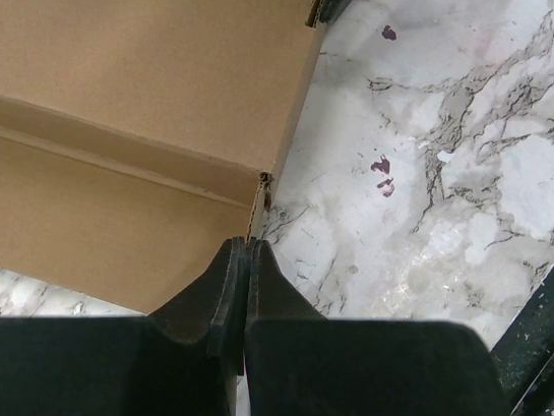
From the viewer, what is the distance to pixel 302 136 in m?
0.204

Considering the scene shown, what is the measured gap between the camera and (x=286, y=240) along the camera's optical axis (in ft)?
0.627

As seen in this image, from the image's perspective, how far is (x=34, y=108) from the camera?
0.139 m

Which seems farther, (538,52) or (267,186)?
(538,52)

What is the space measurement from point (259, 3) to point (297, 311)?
0.120 metres

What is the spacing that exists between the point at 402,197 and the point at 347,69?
7.5cm

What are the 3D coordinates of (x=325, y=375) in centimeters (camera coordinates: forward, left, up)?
(3.2, -0.4, -1.3)

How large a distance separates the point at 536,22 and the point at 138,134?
0.231 meters

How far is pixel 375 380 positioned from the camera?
0.103 ft

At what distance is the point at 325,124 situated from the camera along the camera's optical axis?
20.6 cm

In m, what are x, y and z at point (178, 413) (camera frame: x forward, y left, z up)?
(0.055, 0.014, -0.028)

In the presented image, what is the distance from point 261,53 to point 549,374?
193 millimetres

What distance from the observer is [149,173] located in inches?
6.89

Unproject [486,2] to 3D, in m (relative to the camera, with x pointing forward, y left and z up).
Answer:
(0.229, -0.122, 0.119)

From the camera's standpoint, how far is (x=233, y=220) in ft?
0.573

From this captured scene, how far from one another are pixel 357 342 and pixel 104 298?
0.162 meters

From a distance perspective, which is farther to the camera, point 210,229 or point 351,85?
point 351,85

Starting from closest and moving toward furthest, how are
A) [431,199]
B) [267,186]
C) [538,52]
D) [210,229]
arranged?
[267,186], [210,229], [431,199], [538,52]

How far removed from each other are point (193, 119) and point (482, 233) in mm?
149

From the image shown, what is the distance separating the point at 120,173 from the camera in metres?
0.178

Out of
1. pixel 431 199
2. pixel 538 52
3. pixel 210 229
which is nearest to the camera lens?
pixel 210 229

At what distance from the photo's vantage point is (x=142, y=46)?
0.473 ft

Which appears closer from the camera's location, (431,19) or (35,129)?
(35,129)
